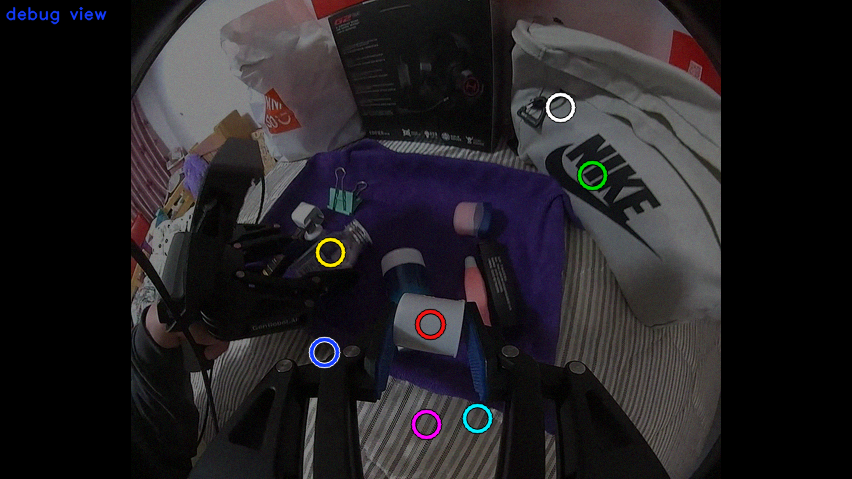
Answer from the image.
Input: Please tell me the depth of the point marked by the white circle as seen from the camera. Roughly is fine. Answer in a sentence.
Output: I'd say 17 centimetres.
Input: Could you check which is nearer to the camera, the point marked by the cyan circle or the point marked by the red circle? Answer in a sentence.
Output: The point marked by the red circle is nearer the lens.
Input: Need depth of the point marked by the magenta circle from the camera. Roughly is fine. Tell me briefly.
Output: Maybe 14 centimetres.
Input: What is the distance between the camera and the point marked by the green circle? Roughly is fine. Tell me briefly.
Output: 15 centimetres from the camera.
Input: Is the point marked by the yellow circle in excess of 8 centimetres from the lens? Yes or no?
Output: Yes.
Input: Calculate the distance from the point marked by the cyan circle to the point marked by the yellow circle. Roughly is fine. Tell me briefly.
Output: approx 19 centimetres
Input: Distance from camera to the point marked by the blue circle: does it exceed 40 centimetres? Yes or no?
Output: No.
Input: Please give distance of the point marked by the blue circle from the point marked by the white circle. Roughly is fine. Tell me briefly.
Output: Roughly 33 centimetres in a straight line.
